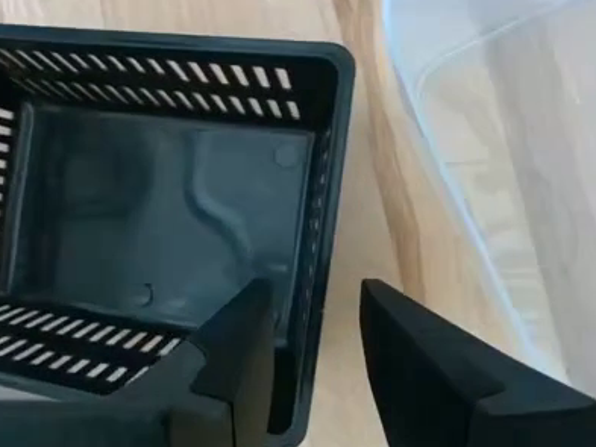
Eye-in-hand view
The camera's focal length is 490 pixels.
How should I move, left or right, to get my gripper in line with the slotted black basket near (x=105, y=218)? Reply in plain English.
Easy: left.
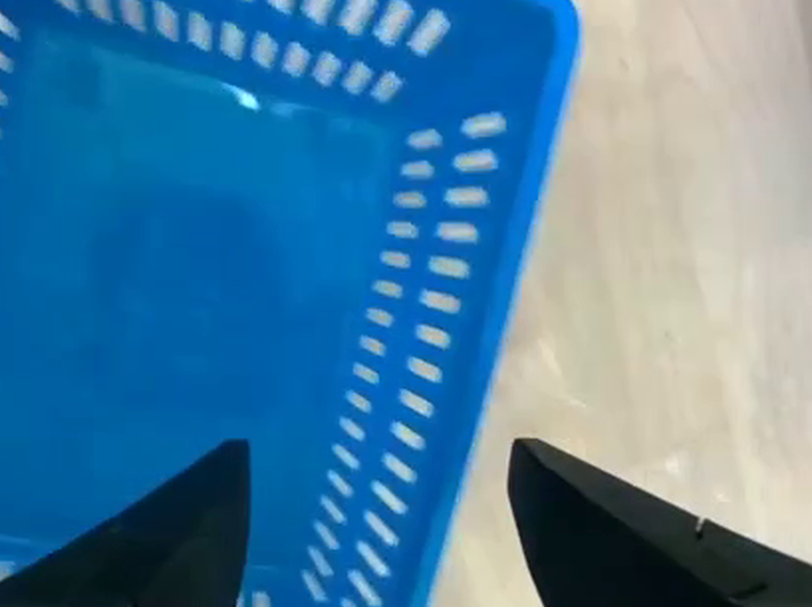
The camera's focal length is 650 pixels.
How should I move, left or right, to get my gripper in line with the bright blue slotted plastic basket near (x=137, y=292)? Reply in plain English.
Easy: left.
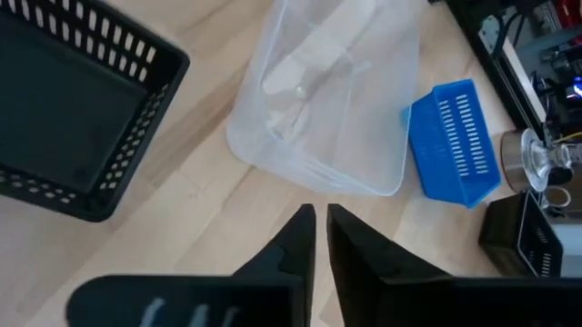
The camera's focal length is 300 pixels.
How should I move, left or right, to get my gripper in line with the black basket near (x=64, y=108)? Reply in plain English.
Easy: left.
